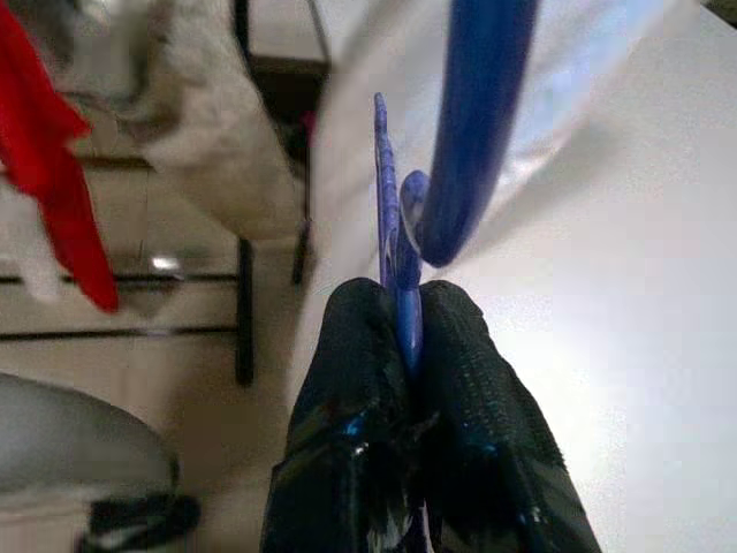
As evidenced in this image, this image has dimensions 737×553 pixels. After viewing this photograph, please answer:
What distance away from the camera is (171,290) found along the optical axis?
964 millimetres

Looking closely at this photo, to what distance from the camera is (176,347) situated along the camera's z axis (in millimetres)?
893

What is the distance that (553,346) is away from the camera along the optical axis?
0.815 ft

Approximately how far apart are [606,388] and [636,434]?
0.079 ft

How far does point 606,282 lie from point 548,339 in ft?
0.23

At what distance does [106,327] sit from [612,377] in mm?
915

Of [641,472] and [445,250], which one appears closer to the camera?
[445,250]

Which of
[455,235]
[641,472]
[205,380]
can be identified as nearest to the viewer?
[455,235]

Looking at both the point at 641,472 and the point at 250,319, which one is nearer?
the point at 641,472

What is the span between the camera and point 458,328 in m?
0.07

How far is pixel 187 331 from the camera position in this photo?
36.11 inches

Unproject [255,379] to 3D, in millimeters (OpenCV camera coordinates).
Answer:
(-216, 199, 881)

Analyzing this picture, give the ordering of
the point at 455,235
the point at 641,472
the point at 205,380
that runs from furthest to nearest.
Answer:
the point at 205,380 → the point at 641,472 → the point at 455,235

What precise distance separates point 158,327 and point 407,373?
0.94 meters

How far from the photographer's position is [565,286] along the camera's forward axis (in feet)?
0.91

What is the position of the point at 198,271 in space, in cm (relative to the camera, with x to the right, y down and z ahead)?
(-37.0, -0.5, 100.9)

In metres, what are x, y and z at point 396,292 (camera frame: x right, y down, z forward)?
(0.005, 0.003, 0.082)

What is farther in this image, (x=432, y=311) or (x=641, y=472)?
(x=641, y=472)

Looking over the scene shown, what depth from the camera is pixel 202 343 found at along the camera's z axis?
90.7 cm

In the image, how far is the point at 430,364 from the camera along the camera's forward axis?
71mm

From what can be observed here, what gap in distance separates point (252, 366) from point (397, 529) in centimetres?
87.4

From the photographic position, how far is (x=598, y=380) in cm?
24.0
